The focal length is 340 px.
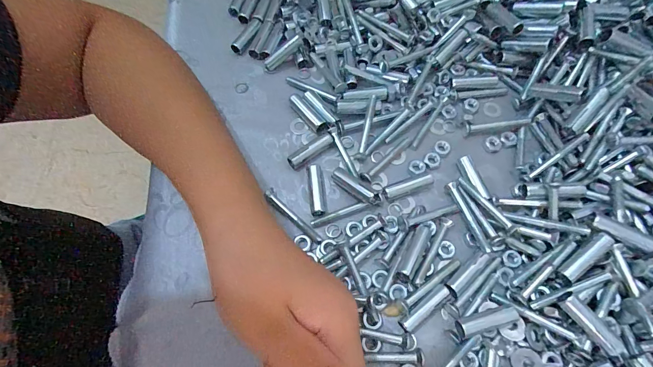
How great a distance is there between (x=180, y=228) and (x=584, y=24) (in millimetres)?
358

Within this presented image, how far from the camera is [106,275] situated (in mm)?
384

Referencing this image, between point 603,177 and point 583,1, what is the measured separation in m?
0.16

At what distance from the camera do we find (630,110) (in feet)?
0.82

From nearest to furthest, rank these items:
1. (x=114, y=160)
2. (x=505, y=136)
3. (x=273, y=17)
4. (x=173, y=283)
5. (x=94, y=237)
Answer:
(x=173, y=283), (x=505, y=136), (x=273, y=17), (x=94, y=237), (x=114, y=160)

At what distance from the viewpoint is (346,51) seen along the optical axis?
12.29 inches

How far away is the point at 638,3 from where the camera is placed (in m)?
0.28

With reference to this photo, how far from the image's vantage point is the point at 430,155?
27.6cm

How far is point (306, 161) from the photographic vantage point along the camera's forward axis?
0.878 feet

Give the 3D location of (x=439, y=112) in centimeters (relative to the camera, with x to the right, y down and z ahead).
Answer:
(9.8, -6.1, 29.0)

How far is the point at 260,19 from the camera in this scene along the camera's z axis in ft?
1.07

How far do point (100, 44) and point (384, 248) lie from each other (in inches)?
9.56

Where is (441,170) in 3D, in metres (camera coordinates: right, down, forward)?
(0.093, -0.011, 0.274)

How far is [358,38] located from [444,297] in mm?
232

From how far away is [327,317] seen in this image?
0.506 feet

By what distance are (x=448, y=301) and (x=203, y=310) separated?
0.16m

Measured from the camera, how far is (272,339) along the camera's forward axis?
15.2 centimetres

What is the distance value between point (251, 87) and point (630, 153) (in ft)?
0.99

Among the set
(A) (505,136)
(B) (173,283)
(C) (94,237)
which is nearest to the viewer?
(B) (173,283)

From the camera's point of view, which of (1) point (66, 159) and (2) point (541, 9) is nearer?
(2) point (541, 9)

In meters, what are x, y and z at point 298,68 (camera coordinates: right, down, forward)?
(-0.025, -0.105, 0.308)

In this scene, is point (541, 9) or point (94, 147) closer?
point (541, 9)
